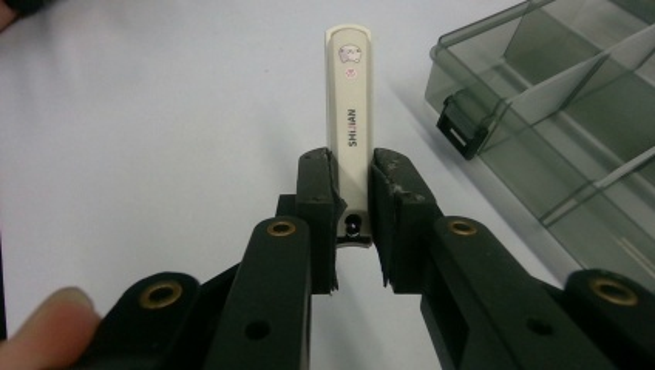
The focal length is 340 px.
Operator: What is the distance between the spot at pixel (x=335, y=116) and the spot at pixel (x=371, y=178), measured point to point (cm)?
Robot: Close to 2.1 cm.
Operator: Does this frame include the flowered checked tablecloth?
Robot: No
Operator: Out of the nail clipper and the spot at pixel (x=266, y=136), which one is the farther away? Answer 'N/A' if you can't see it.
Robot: The spot at pixel (x=266, y=136) is the more distant one.
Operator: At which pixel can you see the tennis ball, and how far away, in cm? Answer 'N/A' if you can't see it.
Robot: N/A
